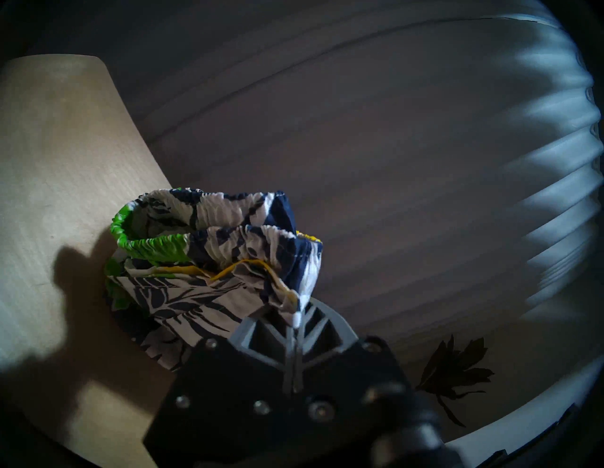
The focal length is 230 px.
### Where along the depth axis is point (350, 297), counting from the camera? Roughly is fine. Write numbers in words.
One hundred twelve centimetres

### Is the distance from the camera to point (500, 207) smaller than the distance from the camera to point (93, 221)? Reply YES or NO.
NO

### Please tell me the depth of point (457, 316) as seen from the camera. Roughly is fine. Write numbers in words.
One hundred twenty-three centimetres

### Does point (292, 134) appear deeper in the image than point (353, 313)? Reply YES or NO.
NO

